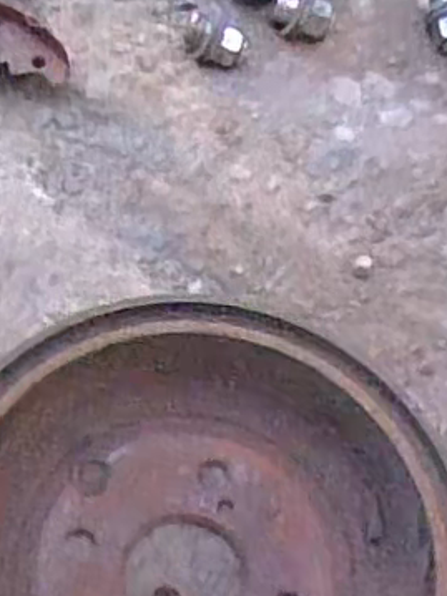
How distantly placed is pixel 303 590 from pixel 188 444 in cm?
8.6

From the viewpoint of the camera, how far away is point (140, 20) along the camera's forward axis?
1.933ft

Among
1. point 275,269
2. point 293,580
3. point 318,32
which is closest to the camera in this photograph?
point 293,580

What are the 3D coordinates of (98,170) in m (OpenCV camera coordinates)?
(-0.070, -0.071, 0.538)

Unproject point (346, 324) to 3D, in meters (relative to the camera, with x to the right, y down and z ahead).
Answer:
(0.065, 0.015, 0.518)

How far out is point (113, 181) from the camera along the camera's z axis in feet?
1.758

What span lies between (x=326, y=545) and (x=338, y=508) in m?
0.018

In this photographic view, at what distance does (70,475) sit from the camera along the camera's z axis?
44.5cm

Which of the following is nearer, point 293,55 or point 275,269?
point 275,269

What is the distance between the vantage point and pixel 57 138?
0.540 m

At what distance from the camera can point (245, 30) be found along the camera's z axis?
1.915ft

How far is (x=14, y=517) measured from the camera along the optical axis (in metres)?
0.432

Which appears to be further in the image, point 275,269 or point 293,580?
point 275,269

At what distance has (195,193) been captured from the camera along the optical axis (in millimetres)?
541

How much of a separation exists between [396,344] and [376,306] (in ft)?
0.076

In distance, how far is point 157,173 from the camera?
1.784ft

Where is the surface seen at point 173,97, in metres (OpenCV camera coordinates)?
(-0.030, -0.117, 0.569)

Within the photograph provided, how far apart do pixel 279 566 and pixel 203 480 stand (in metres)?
0.053

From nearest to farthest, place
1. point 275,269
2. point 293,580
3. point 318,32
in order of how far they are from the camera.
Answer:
1. point 293,580
2. point 275,269
3. point 318,32

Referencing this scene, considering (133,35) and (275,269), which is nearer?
(275,269)

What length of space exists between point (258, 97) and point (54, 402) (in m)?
0.230

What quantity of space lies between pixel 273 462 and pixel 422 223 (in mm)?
168

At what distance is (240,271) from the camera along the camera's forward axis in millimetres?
520
